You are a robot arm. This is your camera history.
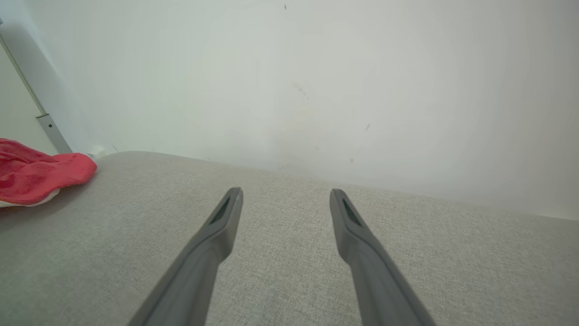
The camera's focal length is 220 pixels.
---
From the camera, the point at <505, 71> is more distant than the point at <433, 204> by 88 mm.
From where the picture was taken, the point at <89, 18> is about 649 mm away.
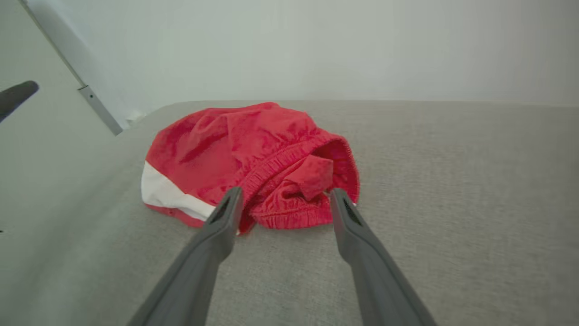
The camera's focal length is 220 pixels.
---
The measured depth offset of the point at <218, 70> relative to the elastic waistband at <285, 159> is 565 mm.
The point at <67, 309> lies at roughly 199 mm from the camera.
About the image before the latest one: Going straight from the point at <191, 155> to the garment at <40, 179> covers 478 mm.
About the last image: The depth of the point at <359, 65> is 580 mm.
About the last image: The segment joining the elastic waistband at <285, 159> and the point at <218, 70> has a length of 687 mm.
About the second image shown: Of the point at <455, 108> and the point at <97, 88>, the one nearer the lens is the point at <455, 108>.
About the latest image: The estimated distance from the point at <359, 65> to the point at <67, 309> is 679 mm.
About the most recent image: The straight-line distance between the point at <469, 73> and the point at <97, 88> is 1385 mm.
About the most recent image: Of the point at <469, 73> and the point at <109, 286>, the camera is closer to the point at <109, 286>.
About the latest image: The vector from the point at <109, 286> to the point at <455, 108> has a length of 475 mm.
